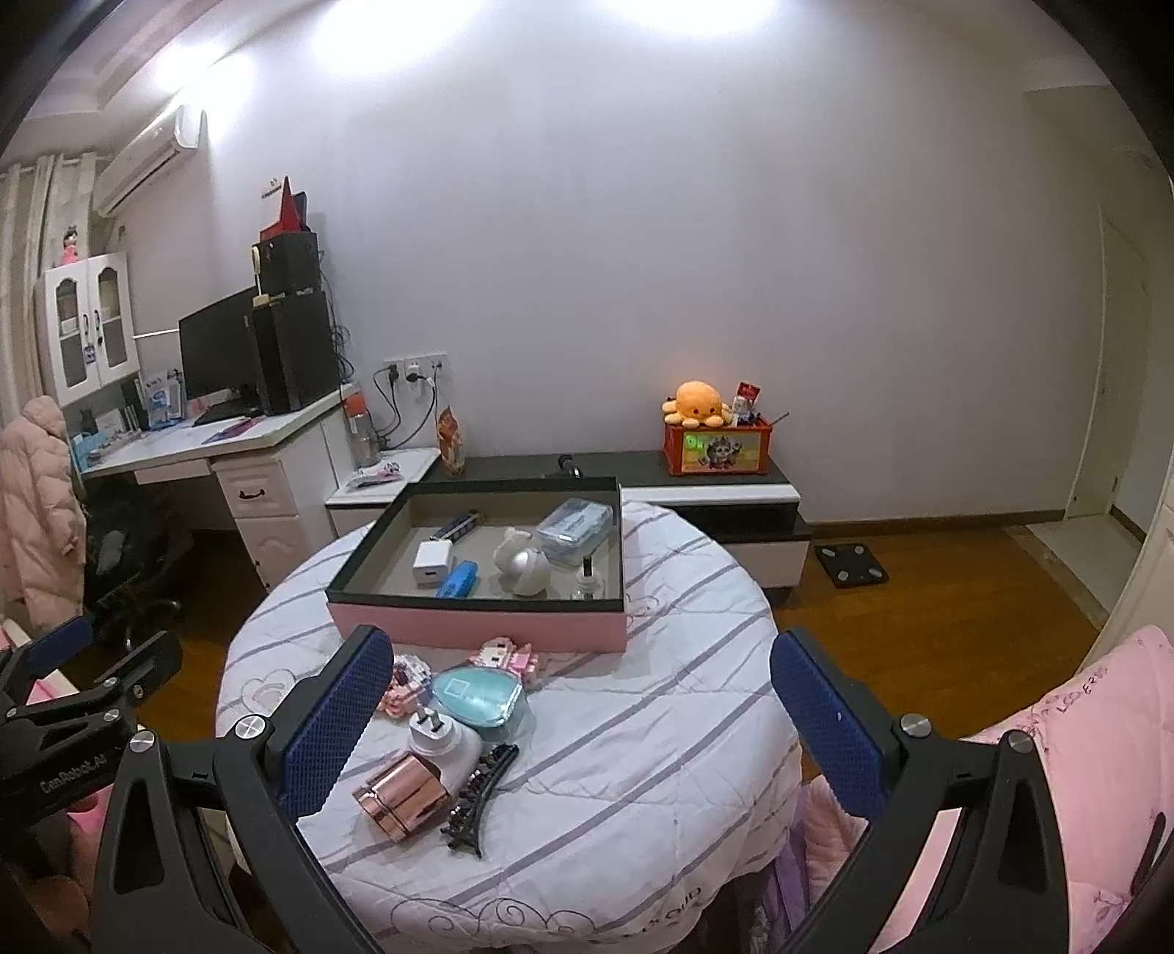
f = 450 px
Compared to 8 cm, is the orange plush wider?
Yes.

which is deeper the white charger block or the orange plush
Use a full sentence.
Between the white charger block and the orange plush, the more distant from the lens is the orange plush.

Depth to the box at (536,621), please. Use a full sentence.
The z-distance from the camera to the box at (536,621) is 36.7 cm.

